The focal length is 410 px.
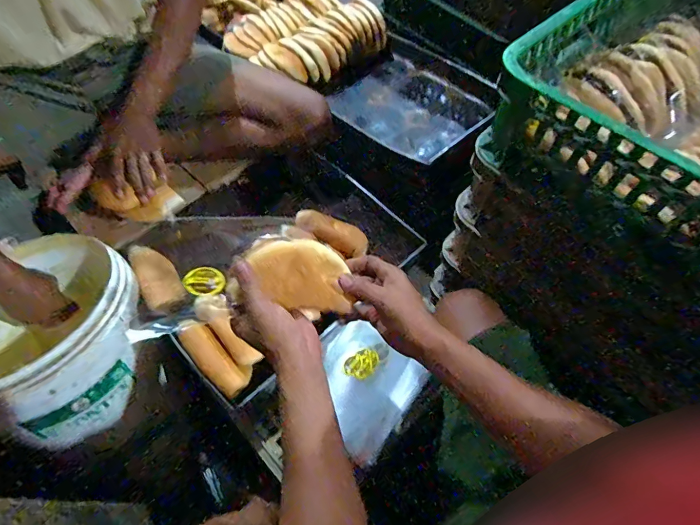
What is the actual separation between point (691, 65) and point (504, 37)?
70.7cm

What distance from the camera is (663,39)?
0.577 meters

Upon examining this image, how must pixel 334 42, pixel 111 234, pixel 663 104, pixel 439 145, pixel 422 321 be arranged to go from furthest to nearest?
pixel 334 42
pixel 439 145
pixel 111 234
pixel 663 104
pixel 422 321

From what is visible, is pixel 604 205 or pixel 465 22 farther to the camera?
pixel 465 22

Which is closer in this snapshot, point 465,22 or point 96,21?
point 96,21

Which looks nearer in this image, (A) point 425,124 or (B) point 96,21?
(B) point 96,21

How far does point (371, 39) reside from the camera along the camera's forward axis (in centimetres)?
119.9

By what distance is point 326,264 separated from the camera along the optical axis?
467 mm

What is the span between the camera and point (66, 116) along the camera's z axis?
0.787 meters

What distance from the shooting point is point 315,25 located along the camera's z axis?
3.820ft

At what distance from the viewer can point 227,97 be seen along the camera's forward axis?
2.644 feet

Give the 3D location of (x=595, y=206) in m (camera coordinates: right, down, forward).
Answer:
(0.299, -0.069, 0.496)

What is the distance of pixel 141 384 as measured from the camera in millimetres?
720

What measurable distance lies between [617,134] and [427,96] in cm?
82.4

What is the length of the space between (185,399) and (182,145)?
494 mm

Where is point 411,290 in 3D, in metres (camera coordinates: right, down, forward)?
(0.070, 0.032, 0.462)

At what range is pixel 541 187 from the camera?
1.761 ft

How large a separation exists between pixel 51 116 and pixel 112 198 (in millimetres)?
216

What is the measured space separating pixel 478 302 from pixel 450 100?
0.672 m

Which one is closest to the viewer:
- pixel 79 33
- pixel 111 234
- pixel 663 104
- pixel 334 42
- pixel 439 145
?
pixel 663 104

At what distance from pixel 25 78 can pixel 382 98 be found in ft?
2.624

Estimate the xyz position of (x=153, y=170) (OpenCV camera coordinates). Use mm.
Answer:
(-361, -169, 747)

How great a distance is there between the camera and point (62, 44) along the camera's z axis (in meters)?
0.710
